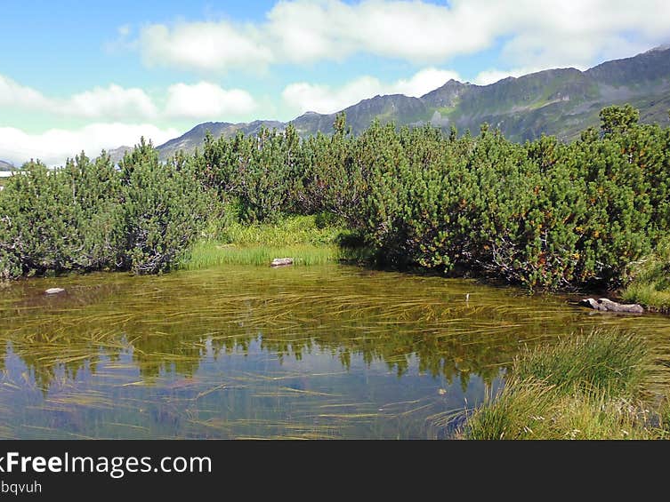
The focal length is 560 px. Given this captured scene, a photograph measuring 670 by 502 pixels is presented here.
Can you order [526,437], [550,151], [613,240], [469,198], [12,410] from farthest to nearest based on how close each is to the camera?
[550,151], [469,198], [613,240], [12,410], [526,437]

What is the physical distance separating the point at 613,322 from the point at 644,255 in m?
2.41

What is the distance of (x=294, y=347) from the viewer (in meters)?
8.67

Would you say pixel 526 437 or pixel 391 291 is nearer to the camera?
pixel 526 437

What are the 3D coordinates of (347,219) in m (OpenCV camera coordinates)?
(0.44, -1.14, 19.85)

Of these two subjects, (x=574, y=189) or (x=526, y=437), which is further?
(x=574, y=189)

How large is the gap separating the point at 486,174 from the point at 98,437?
11.8 meters

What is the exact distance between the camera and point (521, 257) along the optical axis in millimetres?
13325

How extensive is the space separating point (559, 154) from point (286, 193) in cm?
1017

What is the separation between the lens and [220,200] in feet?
69.5

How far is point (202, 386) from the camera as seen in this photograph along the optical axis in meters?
6.92

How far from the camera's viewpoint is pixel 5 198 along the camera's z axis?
47.6 ft

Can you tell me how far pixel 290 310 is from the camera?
36.6 ft

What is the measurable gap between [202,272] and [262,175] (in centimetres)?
625

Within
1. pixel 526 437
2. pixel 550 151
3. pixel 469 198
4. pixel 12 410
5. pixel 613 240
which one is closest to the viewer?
pixel 526 437

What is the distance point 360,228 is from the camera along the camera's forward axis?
60.7 ft

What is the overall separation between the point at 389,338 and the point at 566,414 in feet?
14.3

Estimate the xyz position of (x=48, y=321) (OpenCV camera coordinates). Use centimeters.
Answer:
(-528, 130, 1014)

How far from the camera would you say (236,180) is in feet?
69.4

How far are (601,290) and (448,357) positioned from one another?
613 centimetres

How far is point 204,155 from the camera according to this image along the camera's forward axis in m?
21.9

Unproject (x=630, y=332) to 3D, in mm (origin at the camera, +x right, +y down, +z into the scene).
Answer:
(4600, 1276, 8821)

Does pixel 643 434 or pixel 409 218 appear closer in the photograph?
pixel 643 434
